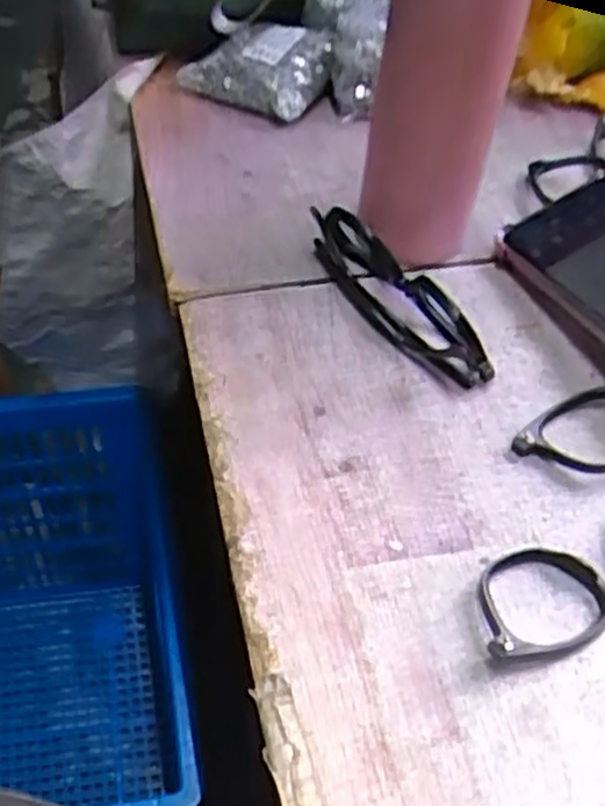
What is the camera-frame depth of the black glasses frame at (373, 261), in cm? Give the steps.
Opposite edges: (311, 213), (493, 367)
True span across the line of sight ≈ 12.9 cm
Apparent span = √((493 − 311)² + (367 − 213)²) = 238 px
Focal length ≈ 810 px
Depth = focal length × true span / apparent span = 810 × 12.9 / 238 = 43.9 cm
